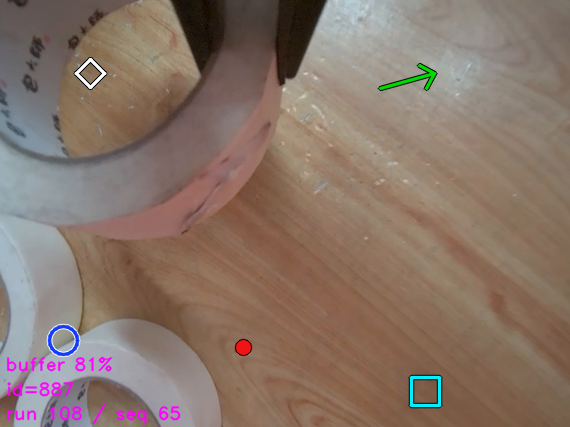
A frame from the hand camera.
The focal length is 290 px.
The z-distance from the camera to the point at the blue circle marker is 17 centimetres.
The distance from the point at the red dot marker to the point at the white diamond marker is 19 centimetres.
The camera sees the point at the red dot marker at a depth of 17 centimetres.
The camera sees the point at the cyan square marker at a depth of 17 centimetres.
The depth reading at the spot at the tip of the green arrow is 16 centimetres.
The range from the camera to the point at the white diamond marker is 18 centimetres.
